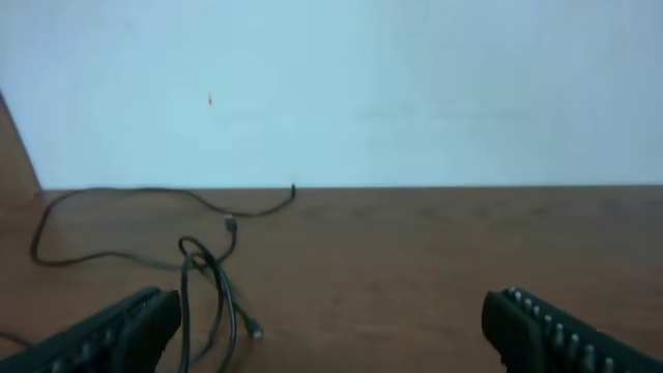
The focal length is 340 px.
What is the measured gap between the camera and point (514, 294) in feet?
0.279

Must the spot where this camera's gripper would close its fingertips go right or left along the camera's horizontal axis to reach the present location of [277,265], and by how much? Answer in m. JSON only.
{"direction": "left", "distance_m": 0.075}

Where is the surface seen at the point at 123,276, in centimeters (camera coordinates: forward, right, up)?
(42.4, -26.7, -11.4)

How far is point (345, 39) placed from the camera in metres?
0.550

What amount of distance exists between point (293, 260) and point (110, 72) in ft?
1.491

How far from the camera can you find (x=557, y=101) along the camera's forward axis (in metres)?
0.595

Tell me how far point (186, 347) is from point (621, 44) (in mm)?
775

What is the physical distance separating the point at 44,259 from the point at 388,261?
469mm

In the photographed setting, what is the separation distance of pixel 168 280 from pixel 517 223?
0.523 meters

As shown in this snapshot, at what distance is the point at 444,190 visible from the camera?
651 millimetres

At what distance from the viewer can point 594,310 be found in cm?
37.6

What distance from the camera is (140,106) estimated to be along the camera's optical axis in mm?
591

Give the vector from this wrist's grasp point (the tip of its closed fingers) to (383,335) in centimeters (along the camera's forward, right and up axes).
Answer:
(25.2, 5.2, -12.0)

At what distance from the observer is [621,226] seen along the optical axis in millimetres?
534

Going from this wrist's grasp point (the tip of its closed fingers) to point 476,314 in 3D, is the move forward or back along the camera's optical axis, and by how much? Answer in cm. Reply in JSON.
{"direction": "forward", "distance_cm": 27.7}

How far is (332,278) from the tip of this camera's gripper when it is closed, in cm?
33.8

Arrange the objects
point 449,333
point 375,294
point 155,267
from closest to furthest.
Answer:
1. point 449,333
2. point 375,294
3. point 155,267

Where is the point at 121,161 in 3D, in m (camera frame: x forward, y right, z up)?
(0.632, -0.402, 0.049)

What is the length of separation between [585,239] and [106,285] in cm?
66.7

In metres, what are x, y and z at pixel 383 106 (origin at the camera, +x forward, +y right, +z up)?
(0.595, 0.088, 0.142)

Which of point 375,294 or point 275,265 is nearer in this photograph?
point 375,294

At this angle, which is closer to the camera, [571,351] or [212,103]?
[571,351]

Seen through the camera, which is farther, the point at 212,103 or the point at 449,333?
the point at 212,103

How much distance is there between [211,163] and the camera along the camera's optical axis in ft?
2.090

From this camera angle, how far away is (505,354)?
0.085 m

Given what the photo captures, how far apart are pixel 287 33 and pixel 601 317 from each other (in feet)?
1.870

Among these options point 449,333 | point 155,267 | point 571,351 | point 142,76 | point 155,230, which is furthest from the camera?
point 142,76
